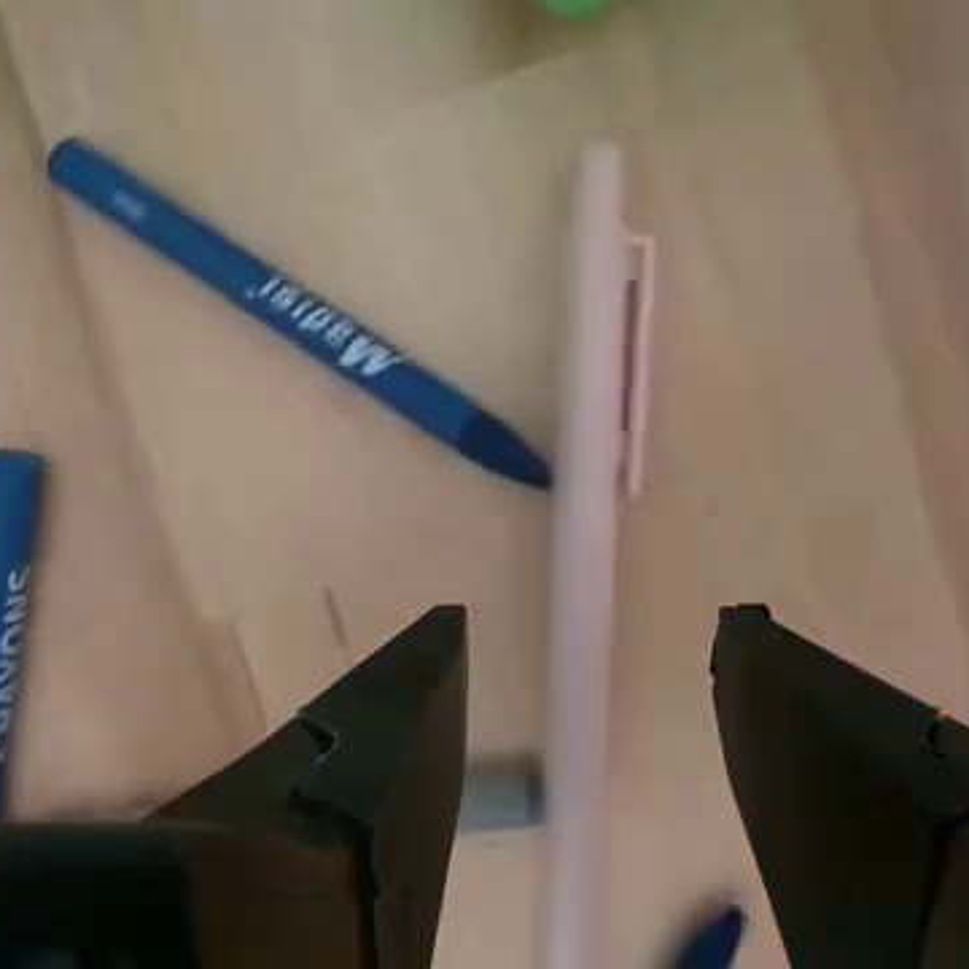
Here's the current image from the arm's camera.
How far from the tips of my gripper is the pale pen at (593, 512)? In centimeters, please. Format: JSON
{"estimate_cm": 2.9}
